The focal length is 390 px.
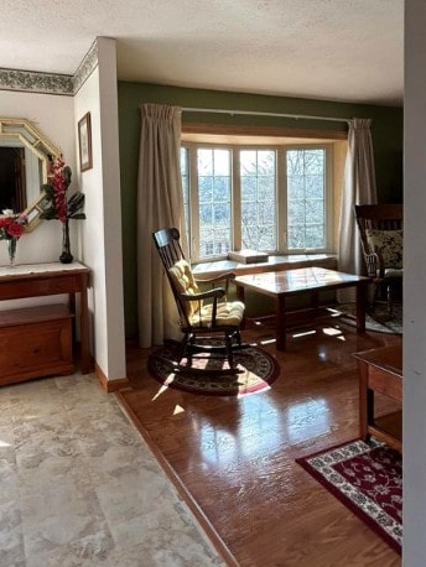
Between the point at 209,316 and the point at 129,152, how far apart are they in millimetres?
1600

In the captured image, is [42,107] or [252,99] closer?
[42,107]

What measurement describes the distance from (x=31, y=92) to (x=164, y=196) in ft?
4.65

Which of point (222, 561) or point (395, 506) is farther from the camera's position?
point (395, 506)

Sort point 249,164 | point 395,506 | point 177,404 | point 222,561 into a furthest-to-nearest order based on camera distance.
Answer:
point 249,164
point 177,404
point 395,506
point 222,561

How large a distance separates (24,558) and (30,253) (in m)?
2.11

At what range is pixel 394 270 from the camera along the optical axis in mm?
4479

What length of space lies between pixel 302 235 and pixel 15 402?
3.61m

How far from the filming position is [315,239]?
5.00 m

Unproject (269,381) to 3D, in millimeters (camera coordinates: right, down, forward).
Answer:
(368, 656, 3014)

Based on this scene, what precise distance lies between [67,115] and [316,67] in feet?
7.08

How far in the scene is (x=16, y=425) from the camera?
232cm

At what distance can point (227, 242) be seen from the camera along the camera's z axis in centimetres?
440

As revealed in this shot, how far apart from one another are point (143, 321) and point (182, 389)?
87cm

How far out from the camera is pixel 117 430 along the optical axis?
233cm

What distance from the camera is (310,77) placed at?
3482 millimetres

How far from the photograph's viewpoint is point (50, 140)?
9.55 ft

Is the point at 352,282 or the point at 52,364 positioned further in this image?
the point at 352,282

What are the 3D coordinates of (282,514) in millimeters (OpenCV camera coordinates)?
(263, 922, 1864)

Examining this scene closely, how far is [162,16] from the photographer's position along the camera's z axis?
201 centimetres

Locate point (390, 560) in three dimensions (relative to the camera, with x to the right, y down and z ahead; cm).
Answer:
(61, 96, 170)

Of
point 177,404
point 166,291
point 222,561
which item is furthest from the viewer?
point 166,291

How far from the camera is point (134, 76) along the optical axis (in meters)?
3.06
